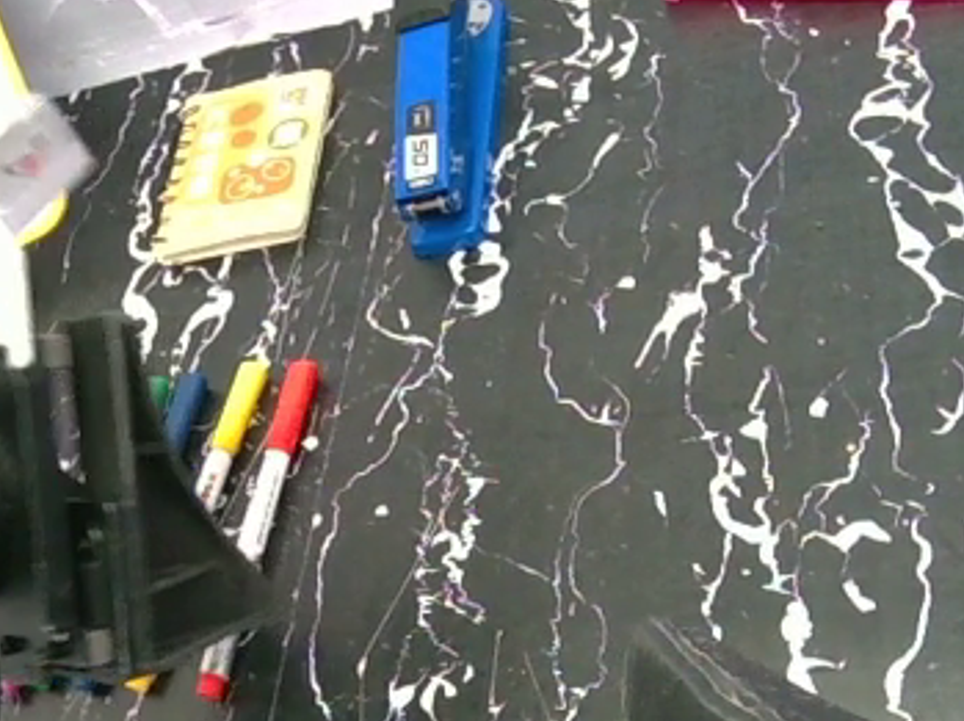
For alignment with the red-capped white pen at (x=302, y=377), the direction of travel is left.
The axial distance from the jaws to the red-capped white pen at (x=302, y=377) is 9.5 inches.
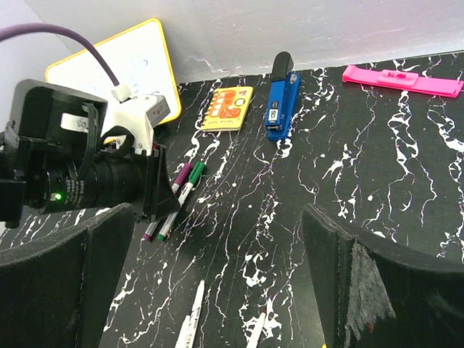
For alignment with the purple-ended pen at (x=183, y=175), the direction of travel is left.
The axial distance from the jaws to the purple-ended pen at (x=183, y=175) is 8.8 inches.
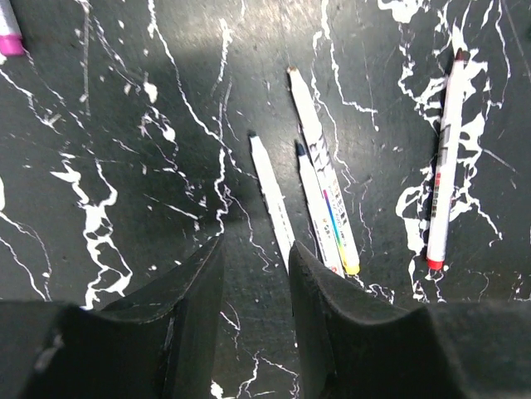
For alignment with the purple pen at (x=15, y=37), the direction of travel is left.
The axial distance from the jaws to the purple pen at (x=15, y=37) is 2.3 inches.
